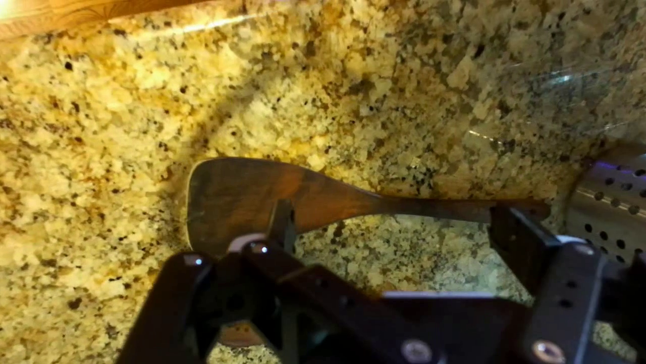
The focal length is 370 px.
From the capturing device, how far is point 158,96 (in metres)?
0.244

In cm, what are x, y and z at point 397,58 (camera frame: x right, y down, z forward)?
(5.3, -9.2, 27.3)

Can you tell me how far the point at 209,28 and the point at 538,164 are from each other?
29.7cm

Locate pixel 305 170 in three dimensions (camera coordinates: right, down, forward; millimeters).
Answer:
(-15, -10, 284)

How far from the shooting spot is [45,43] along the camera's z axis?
220 mm

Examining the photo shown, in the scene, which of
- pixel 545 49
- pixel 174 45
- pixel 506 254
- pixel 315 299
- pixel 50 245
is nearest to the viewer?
pixel 315 299

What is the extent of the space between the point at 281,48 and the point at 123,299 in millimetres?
222

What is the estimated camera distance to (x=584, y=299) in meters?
0.085

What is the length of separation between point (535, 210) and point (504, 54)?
14.9 centimetres

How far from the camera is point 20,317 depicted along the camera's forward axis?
0.269 metres

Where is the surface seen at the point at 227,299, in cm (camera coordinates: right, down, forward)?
(-3.0, 3.6, 11.5)

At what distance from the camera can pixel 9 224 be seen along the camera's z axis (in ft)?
0.811

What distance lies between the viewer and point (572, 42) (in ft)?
0.995

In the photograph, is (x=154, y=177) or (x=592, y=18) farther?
(x=592, y=18)

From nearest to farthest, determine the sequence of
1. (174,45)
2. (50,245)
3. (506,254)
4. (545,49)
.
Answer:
1. (506,254)
2. (174,45)
3. (50,245)
4. (545,49)

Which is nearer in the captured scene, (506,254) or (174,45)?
(506,254)

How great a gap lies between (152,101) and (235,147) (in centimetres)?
6.1

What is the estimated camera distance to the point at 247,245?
0.117 m

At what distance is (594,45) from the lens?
30.9 centimetres

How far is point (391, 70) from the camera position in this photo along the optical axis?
0.903 ft

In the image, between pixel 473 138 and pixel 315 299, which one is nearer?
pixel 315 299

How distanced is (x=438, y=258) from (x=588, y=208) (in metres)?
0.141

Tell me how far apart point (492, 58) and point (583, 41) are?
3.31 inches
